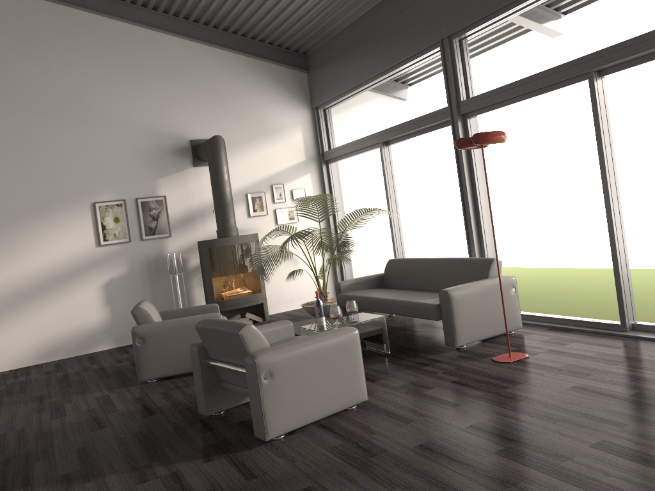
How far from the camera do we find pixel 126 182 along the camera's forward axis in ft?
25.0

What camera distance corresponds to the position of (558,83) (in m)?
5.04

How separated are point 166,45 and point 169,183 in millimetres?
1955

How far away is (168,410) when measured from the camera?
4.35 metres

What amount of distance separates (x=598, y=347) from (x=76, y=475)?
3817 millimetres

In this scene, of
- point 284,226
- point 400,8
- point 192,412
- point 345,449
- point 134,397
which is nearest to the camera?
point 345,449

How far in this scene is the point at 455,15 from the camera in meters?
5.93

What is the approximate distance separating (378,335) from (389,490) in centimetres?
256

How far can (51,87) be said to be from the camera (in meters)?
7.26

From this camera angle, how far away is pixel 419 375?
14.3 feet

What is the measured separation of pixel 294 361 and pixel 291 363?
21 millimetres

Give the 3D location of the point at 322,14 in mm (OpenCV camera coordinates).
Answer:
(-64, -2779, 7526)

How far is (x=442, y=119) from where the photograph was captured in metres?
6.36

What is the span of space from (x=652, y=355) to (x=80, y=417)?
14.3ft

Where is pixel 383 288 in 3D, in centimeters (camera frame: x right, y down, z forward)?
(68, 78, 690)

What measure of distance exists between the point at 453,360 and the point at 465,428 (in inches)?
57.6

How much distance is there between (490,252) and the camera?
244 inches

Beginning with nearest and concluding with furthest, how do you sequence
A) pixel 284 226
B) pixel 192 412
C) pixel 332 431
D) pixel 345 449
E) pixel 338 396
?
1. pixel 345 449
2. pixel 332 431
3. pixel 338 396
4. pixel 192 412
5. pixel 284 226

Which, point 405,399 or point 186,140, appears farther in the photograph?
point 186,140

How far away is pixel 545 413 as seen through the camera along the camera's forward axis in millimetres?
3290

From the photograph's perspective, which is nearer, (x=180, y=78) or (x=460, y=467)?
(x=460, y=467)

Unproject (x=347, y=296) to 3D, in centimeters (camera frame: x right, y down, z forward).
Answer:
(22, 83, 640)

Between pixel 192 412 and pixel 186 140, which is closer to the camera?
pixel 192 412
